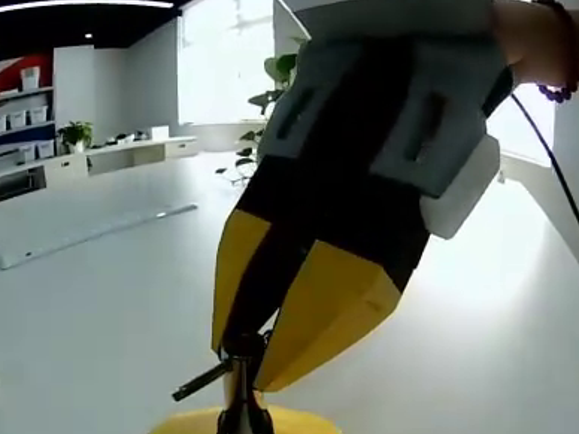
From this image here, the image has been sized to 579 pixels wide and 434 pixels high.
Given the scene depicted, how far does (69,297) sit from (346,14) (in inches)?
10.47

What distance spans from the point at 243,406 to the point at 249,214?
64 millimetres

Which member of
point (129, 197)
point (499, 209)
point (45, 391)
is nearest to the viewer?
point (45, 391)

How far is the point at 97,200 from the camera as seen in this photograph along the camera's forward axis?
52.1cm

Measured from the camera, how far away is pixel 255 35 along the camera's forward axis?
9.973 ft

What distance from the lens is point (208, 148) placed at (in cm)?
379.7

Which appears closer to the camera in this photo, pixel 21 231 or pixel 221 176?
pixel 21 231

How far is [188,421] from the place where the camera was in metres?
0.08

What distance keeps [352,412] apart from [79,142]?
11.217 feet

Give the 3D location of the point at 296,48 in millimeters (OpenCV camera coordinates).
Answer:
(120, -1569, 2641)

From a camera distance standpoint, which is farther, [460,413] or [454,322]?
[454,322]

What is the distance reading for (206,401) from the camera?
0.13 metres

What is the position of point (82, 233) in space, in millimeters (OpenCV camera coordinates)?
(-264, 12, 345)

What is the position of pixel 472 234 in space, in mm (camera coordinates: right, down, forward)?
(272, 14, 412)

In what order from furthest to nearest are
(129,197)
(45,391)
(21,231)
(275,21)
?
(275,21), (129,197), (21,231), (45,391)

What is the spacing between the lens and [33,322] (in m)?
0.17

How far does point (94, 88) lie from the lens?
4354 mm

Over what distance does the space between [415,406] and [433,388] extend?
0.065 ft

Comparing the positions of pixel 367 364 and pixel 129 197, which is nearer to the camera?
pixel 367 364

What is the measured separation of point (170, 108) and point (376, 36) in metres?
4.63

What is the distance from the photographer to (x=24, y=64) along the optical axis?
3372 millimetres

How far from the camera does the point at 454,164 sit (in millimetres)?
74

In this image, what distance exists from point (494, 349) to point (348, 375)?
0.12 meters
